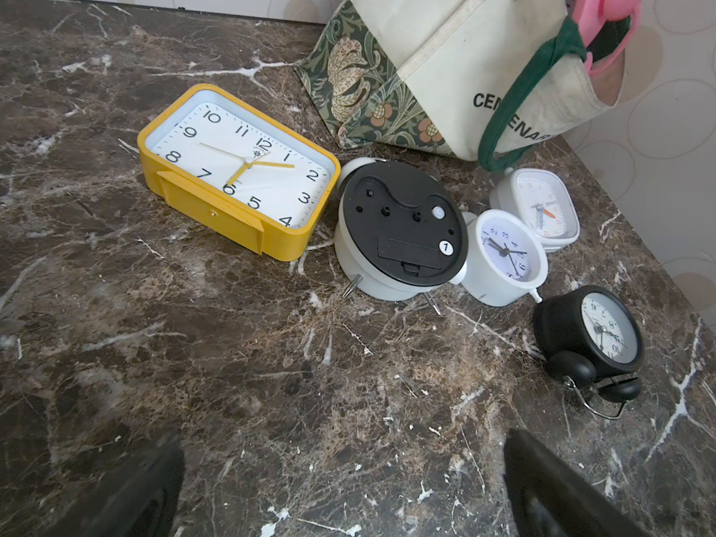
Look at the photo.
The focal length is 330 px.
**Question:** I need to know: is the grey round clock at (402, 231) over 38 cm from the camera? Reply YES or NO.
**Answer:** NO.

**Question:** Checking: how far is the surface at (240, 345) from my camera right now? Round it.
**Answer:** 24 cm.

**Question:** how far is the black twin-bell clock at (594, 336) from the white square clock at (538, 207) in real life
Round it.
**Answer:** 15 cm.

